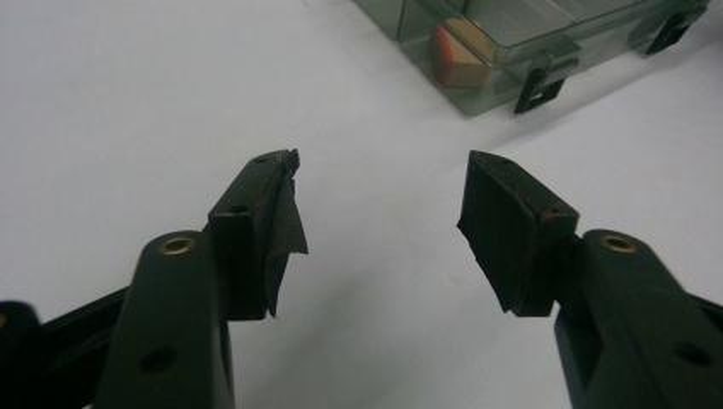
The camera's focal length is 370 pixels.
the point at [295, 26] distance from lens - 8.2 inches
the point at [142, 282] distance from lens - 2.5 inches
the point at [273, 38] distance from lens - 7.9 inches
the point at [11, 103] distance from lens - 6.3 inches
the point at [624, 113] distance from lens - 8.0 inches
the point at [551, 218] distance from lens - 3.0 inches
